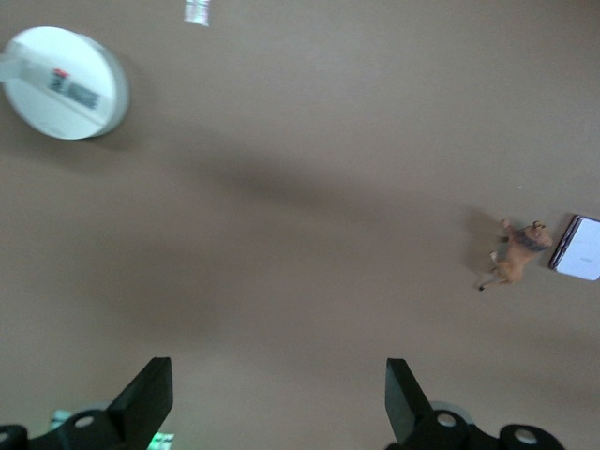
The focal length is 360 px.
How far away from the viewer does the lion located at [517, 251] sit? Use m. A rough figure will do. About 0.47 m.
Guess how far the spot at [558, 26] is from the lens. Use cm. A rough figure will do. About 43 cm.
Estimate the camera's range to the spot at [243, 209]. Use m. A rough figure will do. About 0.49 m.
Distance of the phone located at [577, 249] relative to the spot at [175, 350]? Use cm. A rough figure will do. About 62 cm.
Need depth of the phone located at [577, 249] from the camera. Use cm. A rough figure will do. About 52 cm.
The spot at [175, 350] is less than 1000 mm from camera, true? Yes.
